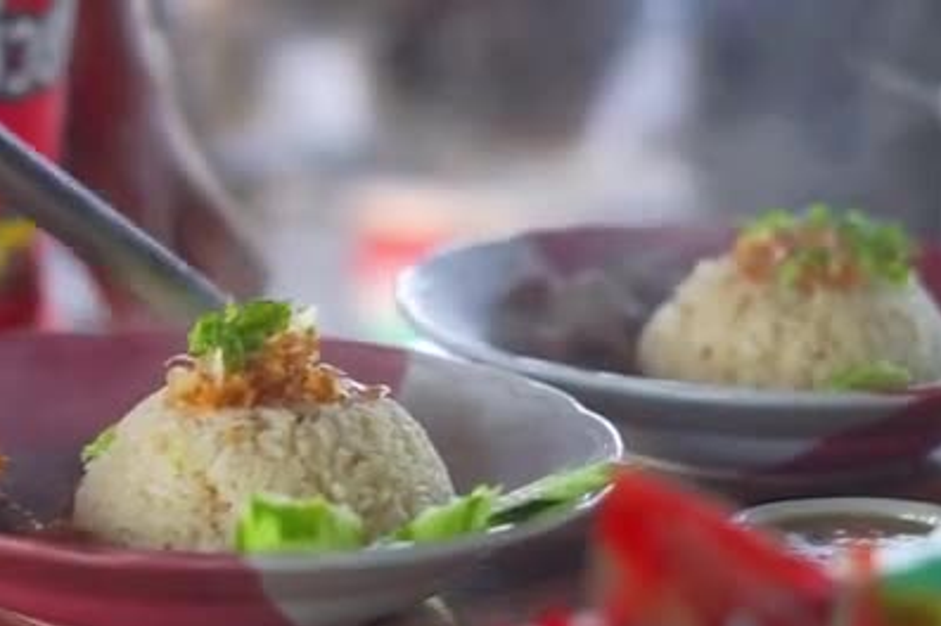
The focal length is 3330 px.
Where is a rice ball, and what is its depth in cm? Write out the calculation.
Pixel: (245, 461)
Edge pixels: (79, 489), (439, 456)
Apparent size = √((439 − 79)² + (489 − 456)²) = 362 px
Physical size ≈ 9.9 cm
Depth = focal length × physical size / apparent size = 3330 × 9.9 / 362 = 91.1 cm
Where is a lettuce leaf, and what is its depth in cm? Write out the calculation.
Pixel: (297, 527)
Edge pixels: (238, 525), (363, 529)
Apparent size = √((363 − 238)² + (529 − 525)²) = 125 px
Physical size ≈ 3.2 cm
Depth = focal length × physical size / apparent size = 3330 × 3.2 / 125 = 85.2 cm
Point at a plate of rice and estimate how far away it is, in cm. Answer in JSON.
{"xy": [197, 473], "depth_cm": 90.1}
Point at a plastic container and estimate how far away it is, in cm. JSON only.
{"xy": [845, 522], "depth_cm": 94.7}
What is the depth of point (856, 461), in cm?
102.9
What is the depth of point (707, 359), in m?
1.083
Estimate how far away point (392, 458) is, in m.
0.919
